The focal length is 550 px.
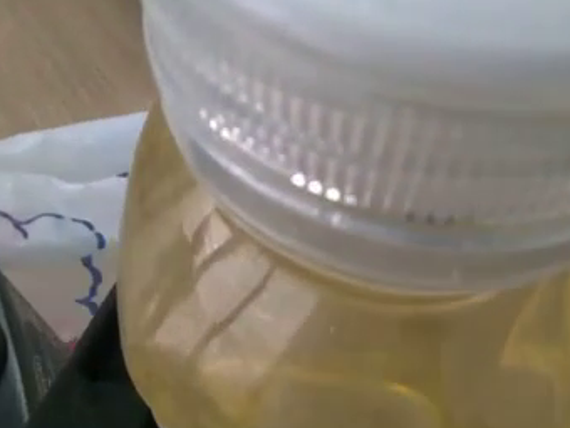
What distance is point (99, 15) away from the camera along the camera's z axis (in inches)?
17.10

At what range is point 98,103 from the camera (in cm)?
36.6

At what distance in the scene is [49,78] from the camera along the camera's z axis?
0.382m

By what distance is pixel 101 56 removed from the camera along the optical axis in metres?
0.400

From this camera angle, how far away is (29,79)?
0.380 metres

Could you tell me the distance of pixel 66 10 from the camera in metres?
0.439

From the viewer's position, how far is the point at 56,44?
1.343 feet

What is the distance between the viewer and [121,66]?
39.3 centimetres

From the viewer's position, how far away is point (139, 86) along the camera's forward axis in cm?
37.8
